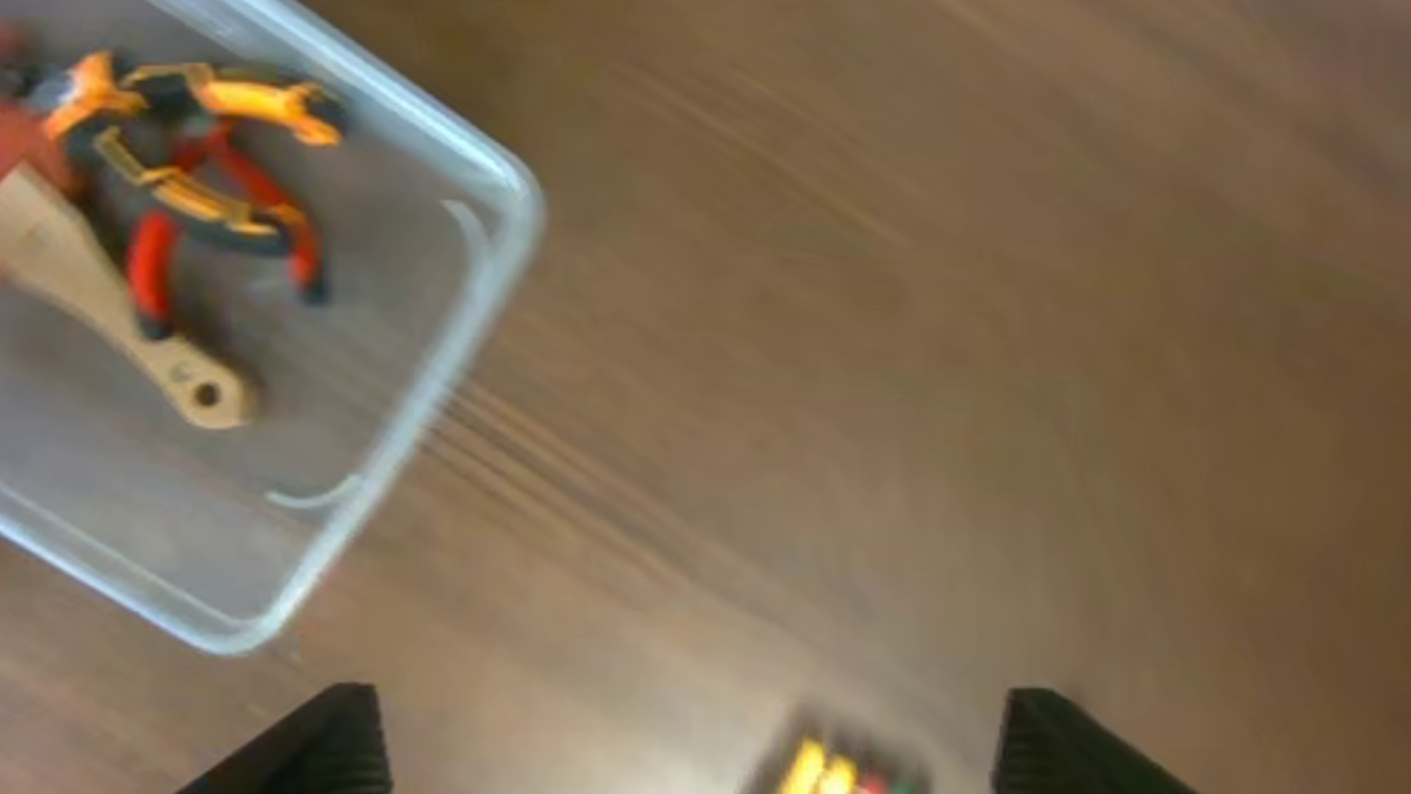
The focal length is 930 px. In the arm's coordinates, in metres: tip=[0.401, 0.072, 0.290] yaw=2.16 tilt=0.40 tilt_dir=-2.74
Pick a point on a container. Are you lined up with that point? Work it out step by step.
Container: pixel (392, 438)
Where the gripper would land: (630, 447)
Offset right in the picture ~ -0.100 m
Offset up in the picture ~ 0.003 m
Picture right, in the arm's axes = (cos(yaw), sin(yaw)) = (cos(2.16), sin(2.16)) = (-0.556, 0.831)
Picture up, in the arm's axes = (-sin(yaw), cos(yaw)) = (-0.831, -0.556)
Move = offset right * picture right + offset up * picture up = -0.100 * (-0.556, 0.831) + 0.003 * (-0.831, -0.556) = (0.053, -0.085) m
New position = tip + move = (0.401, 0.072) + (0.053, -0.085) = (0.454, -0.013) m
Distance to move = sqrt(0.053**2 + (-0.085)**2) = 0.100 m
Lined up (within 0.02 m)? 0.100 >= 0.02, so no
